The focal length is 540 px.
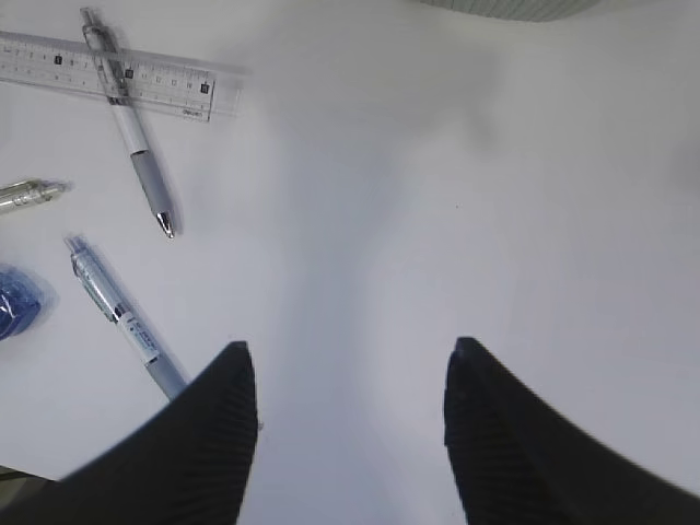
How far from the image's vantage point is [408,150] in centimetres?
32.4

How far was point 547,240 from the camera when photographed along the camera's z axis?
12.65 inches

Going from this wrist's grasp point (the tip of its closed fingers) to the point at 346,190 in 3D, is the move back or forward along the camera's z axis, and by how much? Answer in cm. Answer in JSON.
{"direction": "forward", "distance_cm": 20.9}

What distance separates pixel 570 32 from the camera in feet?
1.021

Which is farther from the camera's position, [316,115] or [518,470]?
[316,115]

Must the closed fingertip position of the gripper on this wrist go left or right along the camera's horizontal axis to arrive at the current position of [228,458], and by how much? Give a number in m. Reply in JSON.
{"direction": "left", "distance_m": 0.021}

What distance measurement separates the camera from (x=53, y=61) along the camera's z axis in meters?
0.339

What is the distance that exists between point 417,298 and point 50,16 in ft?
0.948

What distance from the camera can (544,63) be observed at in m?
0.314

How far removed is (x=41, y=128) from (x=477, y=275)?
0.290 m

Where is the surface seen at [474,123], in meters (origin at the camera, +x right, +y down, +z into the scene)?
(0.073, -0.071, 0.320)

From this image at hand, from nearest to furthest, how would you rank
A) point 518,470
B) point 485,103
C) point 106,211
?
point 518,470, point 485,103, point 106,211

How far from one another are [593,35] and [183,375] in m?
0.323

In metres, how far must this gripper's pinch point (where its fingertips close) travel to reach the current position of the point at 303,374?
0.229

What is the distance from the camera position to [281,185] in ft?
1.093

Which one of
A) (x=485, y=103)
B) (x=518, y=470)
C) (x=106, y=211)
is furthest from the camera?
(x=106, y=211)

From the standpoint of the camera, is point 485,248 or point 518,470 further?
point 485,248

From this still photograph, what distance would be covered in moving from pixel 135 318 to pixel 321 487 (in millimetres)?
160

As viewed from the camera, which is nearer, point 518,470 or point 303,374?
point 518,470

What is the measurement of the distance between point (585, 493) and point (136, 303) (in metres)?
0.328

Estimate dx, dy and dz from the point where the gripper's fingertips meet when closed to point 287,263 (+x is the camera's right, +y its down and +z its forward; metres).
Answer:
(-0.040, -0.012, 0.215)

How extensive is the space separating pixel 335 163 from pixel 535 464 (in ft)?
0.888

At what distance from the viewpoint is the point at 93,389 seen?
35.5 cm

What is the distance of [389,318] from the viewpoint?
0.333 metres

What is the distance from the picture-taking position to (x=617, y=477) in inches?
2.70

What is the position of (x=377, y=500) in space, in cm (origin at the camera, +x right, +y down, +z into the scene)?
(1.6, 16.4, 34.3)

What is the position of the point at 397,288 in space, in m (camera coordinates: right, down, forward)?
(0.028, 0.028, 0.331)
